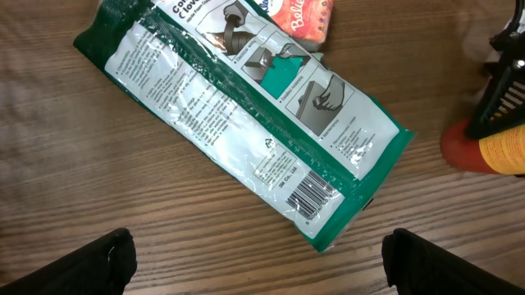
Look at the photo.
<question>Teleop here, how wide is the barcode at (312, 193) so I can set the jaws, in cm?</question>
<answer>2.8 centimeters</answer>
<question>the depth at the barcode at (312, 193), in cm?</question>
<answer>23.2 centimeters</answer>
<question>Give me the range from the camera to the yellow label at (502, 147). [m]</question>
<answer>0.227 meters</answer>
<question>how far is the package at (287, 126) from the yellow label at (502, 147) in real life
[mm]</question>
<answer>187 millimeters</answer>
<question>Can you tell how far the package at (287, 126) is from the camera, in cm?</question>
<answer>22.2 centimeters</answer>
